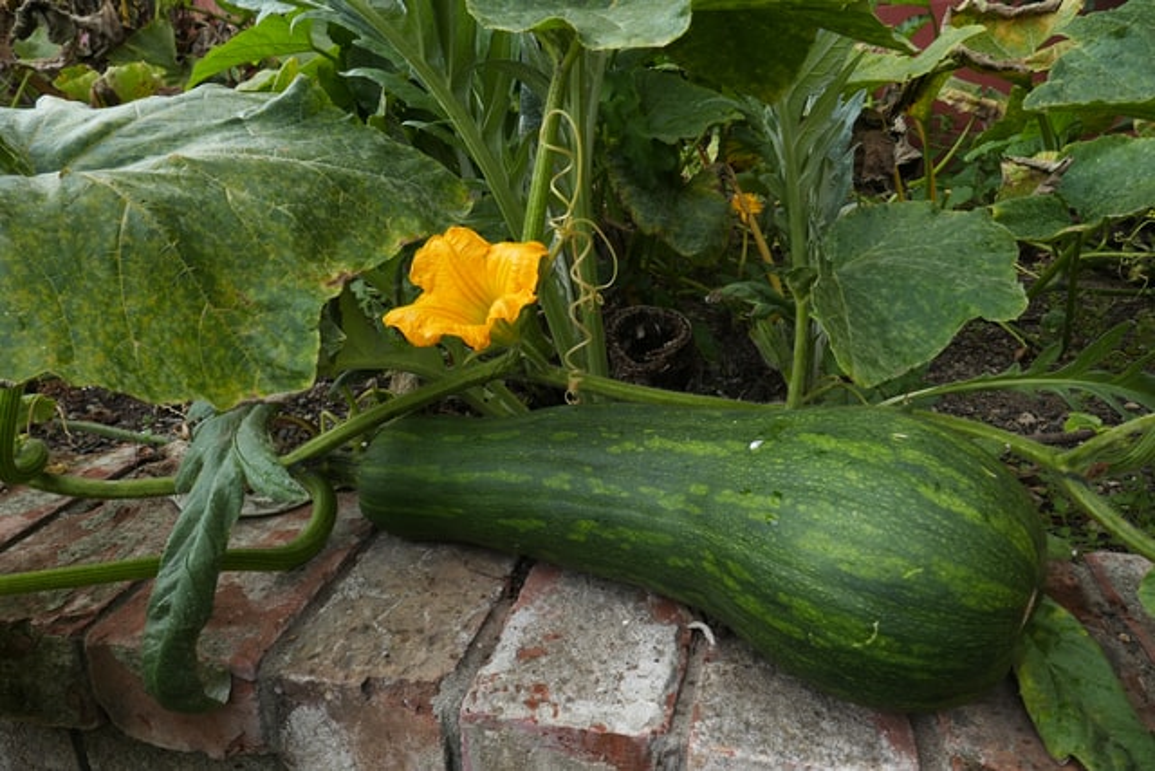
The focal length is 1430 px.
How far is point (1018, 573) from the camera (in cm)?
61.6
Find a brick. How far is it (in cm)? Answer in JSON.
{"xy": [221, 640], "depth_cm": 71.8}
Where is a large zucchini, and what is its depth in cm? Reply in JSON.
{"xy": [753, 529], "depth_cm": 64.7}
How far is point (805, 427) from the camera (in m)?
0.673
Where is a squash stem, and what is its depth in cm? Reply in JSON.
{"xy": [634, 390], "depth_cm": 74.4}
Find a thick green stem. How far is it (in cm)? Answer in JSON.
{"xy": [540, 208], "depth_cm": 70.6}
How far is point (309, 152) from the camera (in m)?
0.675
